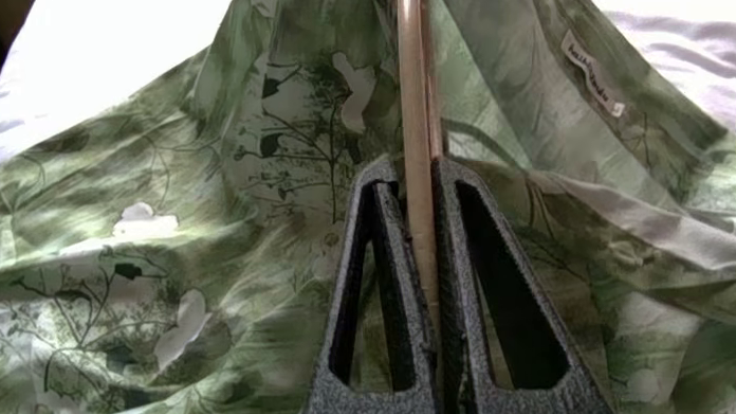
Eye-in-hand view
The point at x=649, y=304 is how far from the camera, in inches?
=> About 12.6 in.
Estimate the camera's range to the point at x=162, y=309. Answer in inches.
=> About 16.8 in.
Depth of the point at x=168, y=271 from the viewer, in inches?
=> About 17.0 in.
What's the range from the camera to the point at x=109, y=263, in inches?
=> About 17.4 in.
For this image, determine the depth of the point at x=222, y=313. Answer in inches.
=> About 16.4 in.
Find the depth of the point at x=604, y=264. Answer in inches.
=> About 12.8 in.
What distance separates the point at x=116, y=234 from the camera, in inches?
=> About 18.5 in.
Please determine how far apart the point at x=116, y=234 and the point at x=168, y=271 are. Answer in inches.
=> About 2.5 in.
